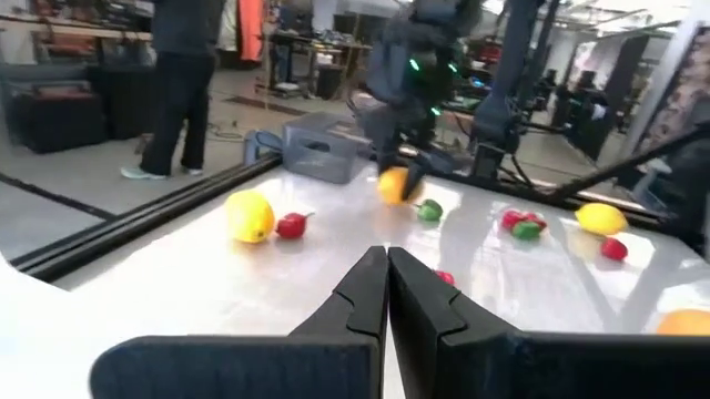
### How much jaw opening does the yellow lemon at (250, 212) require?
48 mm

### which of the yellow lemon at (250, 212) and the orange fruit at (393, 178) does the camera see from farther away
the orange fruit

